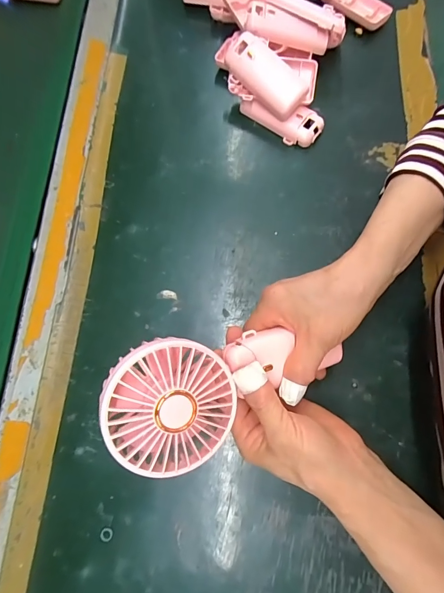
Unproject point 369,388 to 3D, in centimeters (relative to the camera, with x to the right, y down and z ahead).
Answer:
(13.6, 8.5, 31.7)

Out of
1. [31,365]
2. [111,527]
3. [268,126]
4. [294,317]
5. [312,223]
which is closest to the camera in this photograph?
[294,317]

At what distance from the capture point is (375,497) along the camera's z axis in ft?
0.735

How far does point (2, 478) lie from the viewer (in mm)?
302

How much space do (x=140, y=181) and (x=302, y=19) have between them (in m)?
0.251

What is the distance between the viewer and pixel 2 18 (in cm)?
52.8

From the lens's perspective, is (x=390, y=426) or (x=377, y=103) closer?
(x=390, y=426)

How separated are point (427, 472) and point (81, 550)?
298mm

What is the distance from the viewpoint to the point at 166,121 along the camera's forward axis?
0.423 m

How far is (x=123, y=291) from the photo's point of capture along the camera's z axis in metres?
0.354

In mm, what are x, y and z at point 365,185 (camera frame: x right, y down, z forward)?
(158, -121, 386)

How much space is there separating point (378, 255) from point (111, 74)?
388mm

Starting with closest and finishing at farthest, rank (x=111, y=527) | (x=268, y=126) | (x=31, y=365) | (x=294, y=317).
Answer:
(x=294, y=317) < (x=111, y=527) < (x=31, y=365) < (x=268, y=126)

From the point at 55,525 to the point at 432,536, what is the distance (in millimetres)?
287

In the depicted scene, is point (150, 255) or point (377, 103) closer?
point (150, 255)

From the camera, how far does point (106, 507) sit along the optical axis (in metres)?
0.293

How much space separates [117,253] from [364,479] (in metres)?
0.295

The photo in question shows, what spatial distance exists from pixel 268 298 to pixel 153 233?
167 mm

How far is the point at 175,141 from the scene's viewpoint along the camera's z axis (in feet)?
1.341

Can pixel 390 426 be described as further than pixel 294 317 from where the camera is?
Yes

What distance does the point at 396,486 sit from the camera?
0.236 m

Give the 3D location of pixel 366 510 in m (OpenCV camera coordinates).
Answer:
(0.094, 0.138, 0.220)

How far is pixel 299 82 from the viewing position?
0.390m
